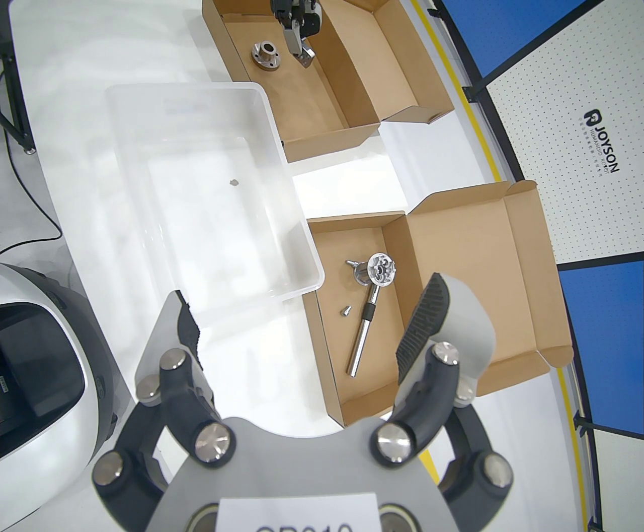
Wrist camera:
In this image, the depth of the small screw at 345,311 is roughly 0.432 m.
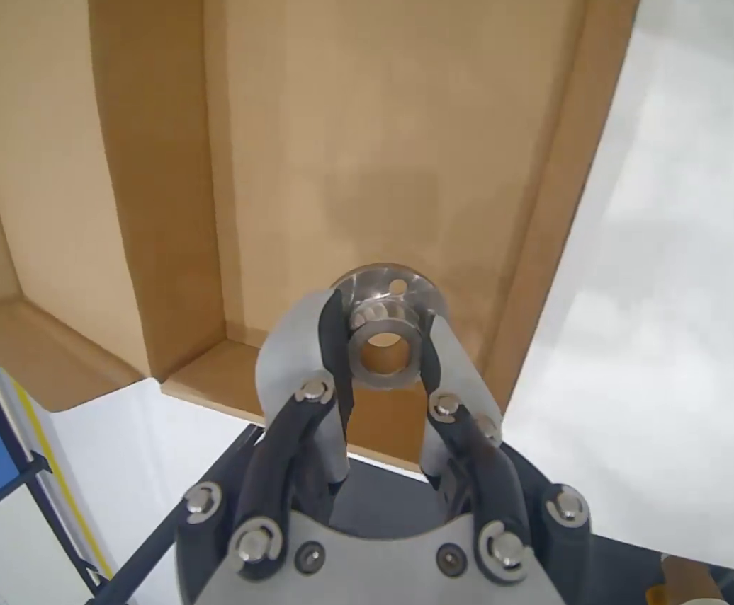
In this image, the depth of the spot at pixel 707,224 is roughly 0.163 m.
